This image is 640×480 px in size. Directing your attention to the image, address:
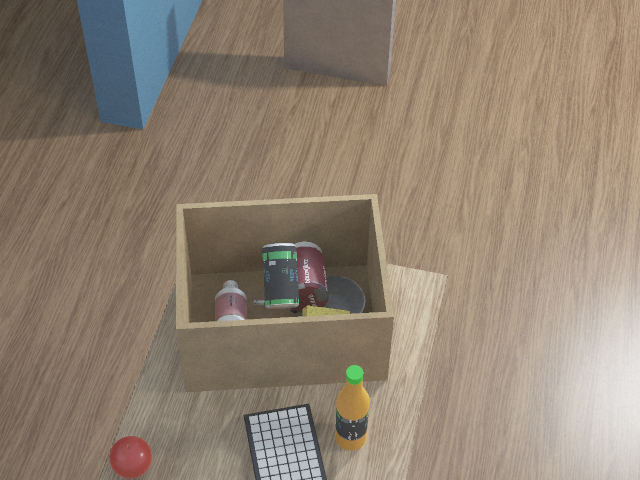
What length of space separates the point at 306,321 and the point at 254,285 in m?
0.34

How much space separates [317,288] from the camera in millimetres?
2296

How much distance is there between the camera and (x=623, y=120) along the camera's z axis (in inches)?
150.83

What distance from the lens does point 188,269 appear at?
2.39 m

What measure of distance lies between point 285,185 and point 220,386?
4.675ft

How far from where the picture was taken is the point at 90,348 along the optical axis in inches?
128.22

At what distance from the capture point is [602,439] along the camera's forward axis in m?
3.09

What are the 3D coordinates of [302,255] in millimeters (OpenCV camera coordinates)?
(-35, 31, 2352)

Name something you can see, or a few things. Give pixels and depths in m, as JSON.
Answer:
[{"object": "can", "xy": [280, 276], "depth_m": 2.243}]

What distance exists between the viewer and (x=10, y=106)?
12.615 ft

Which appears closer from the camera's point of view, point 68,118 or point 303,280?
point 303,280

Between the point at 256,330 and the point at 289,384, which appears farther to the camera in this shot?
the point at 289,384

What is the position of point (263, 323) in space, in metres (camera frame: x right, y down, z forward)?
(-0.104, 0.153, 2.139)

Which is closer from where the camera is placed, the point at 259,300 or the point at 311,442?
the point at 311,442

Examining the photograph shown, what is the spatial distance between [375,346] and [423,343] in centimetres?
18.7

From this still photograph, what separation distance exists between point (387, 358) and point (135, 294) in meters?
1.30

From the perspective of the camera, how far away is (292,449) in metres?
2.21

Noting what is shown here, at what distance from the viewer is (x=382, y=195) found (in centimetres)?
361.8
